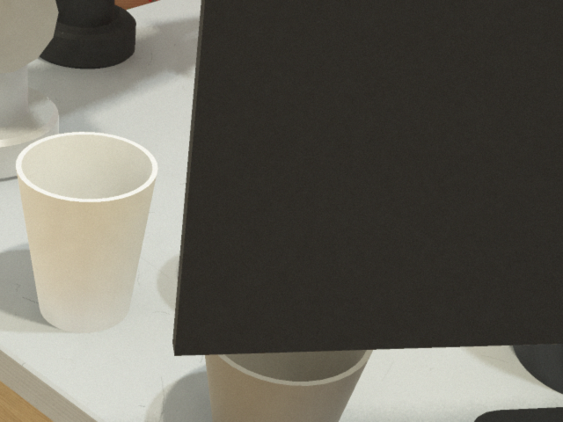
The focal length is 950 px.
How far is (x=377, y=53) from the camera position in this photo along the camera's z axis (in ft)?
1.046

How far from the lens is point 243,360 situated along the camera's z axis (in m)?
0.541

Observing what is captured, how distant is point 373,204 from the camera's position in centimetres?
35.3

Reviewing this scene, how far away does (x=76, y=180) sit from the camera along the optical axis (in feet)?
1.960

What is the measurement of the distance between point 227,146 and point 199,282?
5.9 cm

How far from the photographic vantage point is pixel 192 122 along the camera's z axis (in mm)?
325

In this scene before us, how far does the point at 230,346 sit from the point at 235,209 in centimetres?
6.5

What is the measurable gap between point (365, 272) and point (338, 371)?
16.9 cm

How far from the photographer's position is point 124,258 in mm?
563

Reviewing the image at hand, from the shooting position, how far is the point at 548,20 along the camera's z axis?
1.066 ft

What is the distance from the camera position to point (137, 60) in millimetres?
943

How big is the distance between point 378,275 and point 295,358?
0.187 meters

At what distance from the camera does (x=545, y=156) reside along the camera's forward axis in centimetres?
35.6

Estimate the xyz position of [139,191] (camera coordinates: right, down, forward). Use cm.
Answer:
(-8.1, -1.1, 53.7)

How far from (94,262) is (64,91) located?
354 mm

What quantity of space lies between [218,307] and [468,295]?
103 millimetres

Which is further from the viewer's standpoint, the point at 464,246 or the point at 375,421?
the point at 375,421

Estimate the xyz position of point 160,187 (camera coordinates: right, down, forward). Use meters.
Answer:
(-0.095, -0.018, 0.743)

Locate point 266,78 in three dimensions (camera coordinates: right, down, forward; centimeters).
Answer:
(-0.5, -4.4, 31.6)
